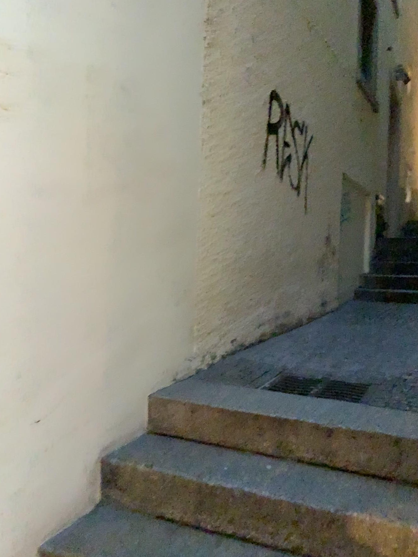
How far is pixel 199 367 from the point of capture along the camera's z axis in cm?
284

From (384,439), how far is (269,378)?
964 mm

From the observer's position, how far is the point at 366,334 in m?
4.07

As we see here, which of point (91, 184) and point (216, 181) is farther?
point (216, 181)

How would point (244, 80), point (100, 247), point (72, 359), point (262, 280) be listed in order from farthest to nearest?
point (262, 280) → point (244, 80) → point (100, 247) → point (72, 359)

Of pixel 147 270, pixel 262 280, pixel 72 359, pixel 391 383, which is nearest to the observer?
pixel 72 359

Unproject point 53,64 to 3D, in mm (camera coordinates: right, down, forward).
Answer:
(-550, -760, 1757)

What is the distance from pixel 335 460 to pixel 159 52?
1956mm

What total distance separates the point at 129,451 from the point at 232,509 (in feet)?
1.85

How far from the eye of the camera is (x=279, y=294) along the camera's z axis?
12.9 feet

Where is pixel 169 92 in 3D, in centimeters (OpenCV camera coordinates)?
(-20, -92, 244)

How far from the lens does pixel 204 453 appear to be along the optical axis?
2116 mm

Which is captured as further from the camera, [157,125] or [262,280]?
[262,280]

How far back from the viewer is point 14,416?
167cm

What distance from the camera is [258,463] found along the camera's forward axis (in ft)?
6.60

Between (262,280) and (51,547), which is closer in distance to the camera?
(51,547)

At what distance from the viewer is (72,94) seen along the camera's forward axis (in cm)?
185

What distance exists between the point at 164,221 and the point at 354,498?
1.46 meters

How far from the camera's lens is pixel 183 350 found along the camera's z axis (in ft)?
8.80

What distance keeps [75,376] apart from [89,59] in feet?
4.03

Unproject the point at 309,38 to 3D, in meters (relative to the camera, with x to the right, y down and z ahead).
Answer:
(0.88, -2.10, 4.34)

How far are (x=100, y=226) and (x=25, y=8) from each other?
807 millimetres

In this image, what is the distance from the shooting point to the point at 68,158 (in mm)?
1843
